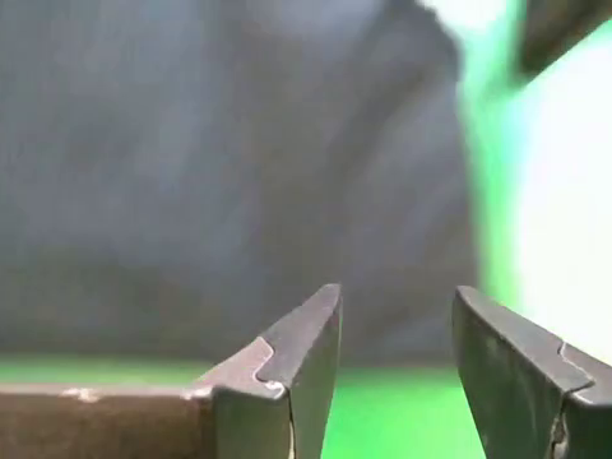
Q: How much more remote from the camera is pixel x=546, y=182 than pixel x=482, y=346?
a. 9.5 in b. 17.9 in c. 5.0 in
A: c.
Q: Which object lies further away from the lens, pixel x=483, y=407 or pixel x=347, y=332?
a. pixel x=347, y=332 b. pixel x=483, y=407
A: a.
Q: how far pixel x=347, y=332 from pixel x=546, y=182
a. 5.3 in b. 9.0 in c. 15.1 in d. 25.5 in
A: a.
Q: Depth estimate for pixel x=89, y=397, please.
a. 1.5 in b. 0.7 in
A: a.
